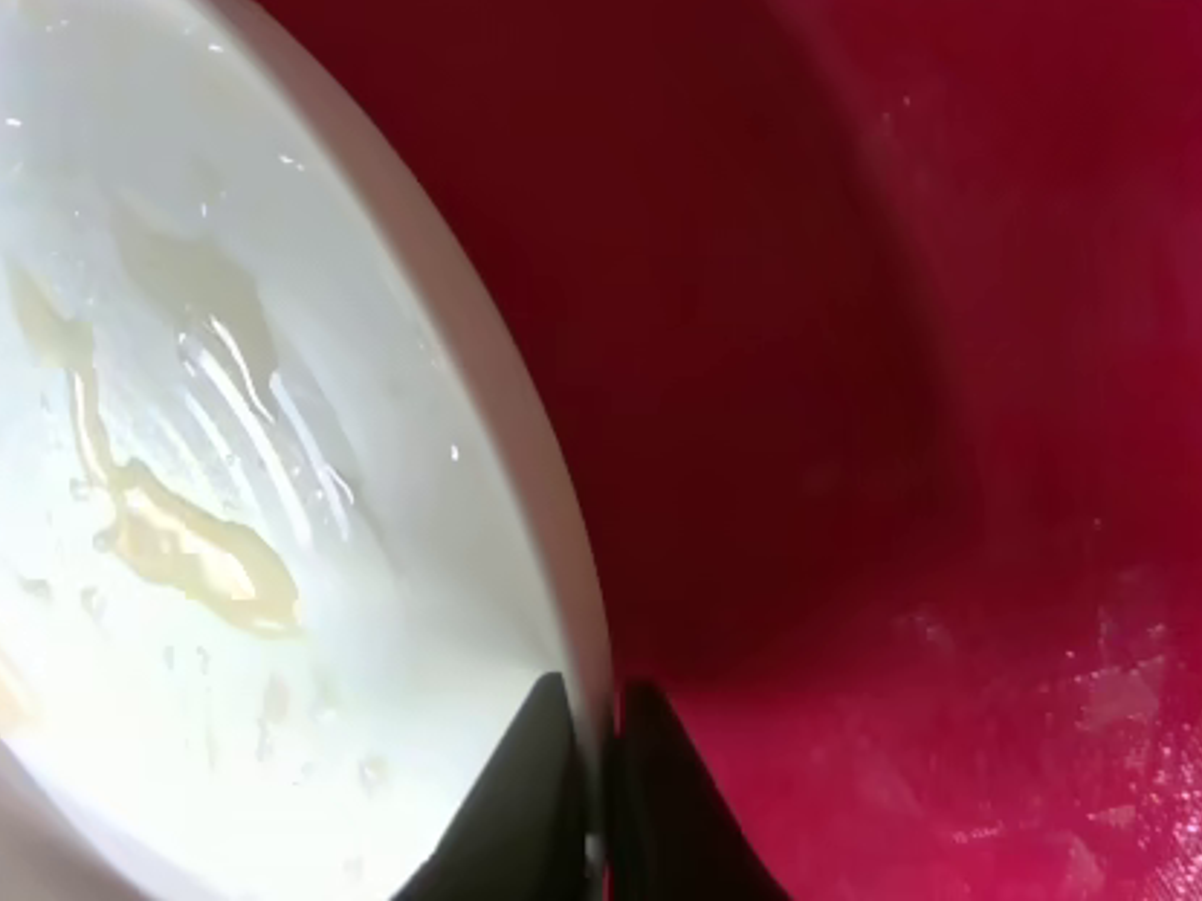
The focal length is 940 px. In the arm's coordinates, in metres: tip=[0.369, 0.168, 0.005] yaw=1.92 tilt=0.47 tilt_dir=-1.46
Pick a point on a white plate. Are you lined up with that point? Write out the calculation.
White plate: at (128, 525)
Where the gripper would land: (642, 655)
Gap right in the picture ~ -0.077 m
Gap up in the picture ~ 0.000 m
Picture right, in the arm's axes = (cos(yaw), sin(yaw)) = (cos(1.92), sin(1.92)) = (-0.342, 0.940)
Picture up, in the arm's axes = (-sin(yaw), cos(yaw)) = (-0.940, -0.342)
Move = gap right * picture right + gap up * picture up = -0.077 * (-0.342, 0.940) + 0.000 * (-0.940, -0.342) = (0.026, -0.072) m
Target = tip + move = (0.369, 0.168) + (0.026, -0.072) = (0.395, 0.096) m
Distance to move = sqrt(0.026**2 + (-0.072)**2) = 0.077 m
Lined up (within 0.02 m)? 0.077 >= 0.02, so no
